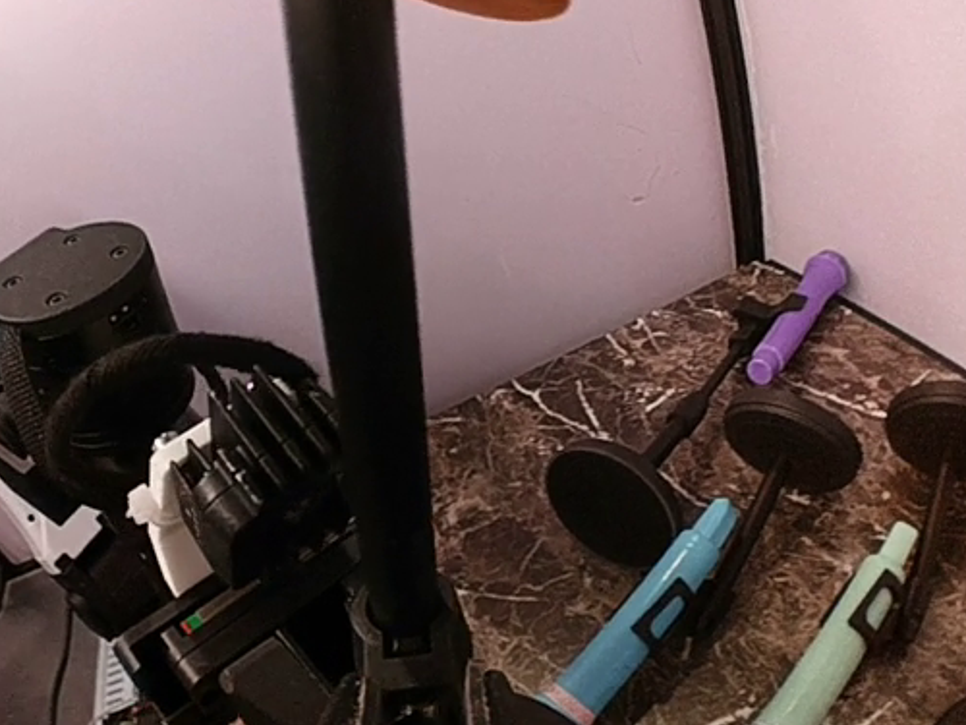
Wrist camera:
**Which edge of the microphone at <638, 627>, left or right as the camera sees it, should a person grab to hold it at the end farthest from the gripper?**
right

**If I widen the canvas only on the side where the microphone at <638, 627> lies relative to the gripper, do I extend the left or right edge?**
right

